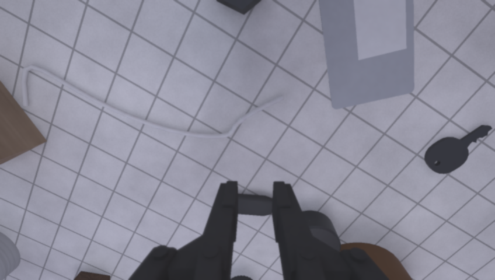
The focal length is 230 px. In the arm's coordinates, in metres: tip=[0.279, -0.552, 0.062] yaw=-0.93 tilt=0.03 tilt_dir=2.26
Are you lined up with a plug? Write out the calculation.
Plug: at (254, 204)
Spot straight below the gripper: (256, 150)
Error right in the image ≈ 0.000 m
Error up in the image ≈ -0.044 m
Image right, in the arm's axes = (cos(yaw), sin(yaw)) = (cos(-0.93), sin(-0.93)) = (0.598, -0.802)
Image up, in the arm's axes = (-sin(yaw), cos(yaw)) = (0.802, 0.598)
Move = error right * image right + error up * image up = 0.000 * (0.598, -0.802) + (-0.044) * (0.802, 0.598) = (-0.035, -0.026) m
New position = tip + move = (0.279, -0.552) + (-0.035, -0.026) = (0.244, -0.578) m
Distance to move = sqrt((-0.035)^2 + (-0.026)^2) = 0.044 m
Lined up (within 0.02 m)? 0.044 >= 0.02, so no
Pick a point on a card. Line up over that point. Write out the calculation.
Card: at (367, 49)
Spot straight below the gripper: (256, 150)
Error right in the image ≈ 0.071 m
Error up in the image ≈ 0.072 m
Image right, in the arm's axes = (cos(yaw), sin(yaw)) = (cos(-0.93), sin(-0.93)) = (0.598, -0.802)
Image up, in the arm's axes = (-sin(yaw), cos(yaw)) = (0.802, 0.598)
Move = error right * image right + error up * image up = 0.071 * (0.598, -0.802) + 0.072 * (0.802, 0.598) = (0.100, -0.014) m
New position = tip + move = (0.279, -0.552) + (0.100, -0.014) = (0.379, -0.566) m
Distance to move = sqrt(0.100^2 + (-0.014)^2) = 0.101 m
Lined up before the move (within 0.02 m)? 0.101 >= 0.02, so no
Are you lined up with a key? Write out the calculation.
Key: at (452, 150)
Spot straight below the gripper: (256, 150)
Error right in the image ≈ 0.141 m
Error up in the image ≈ 0.005 m
Image right, in the arm's axes = (cos(yaw), sin(yaw)) = (cos(-0.93), sin(-0.93)) = (0.598, -0.802)
Image up, in the arm's axes = (-sin(yaw), cos(yaw)) = (0.802, 0.598)
Move = error right * image right + error up * image up = 0.141 * (0.598, -0.802) + 0.005 * (0.802, 0.598) = (0.088, -0.110) m
New position = tip + move = (0.279, -0.552) + (0.088, -0.110) = (0.367, -0.662) m
Distance to move = sqrt(0.088^2 + (-0.110)^2) = 0.141 m
Lined up (within 0.02 m)? 0.141 >= 0.02, so no
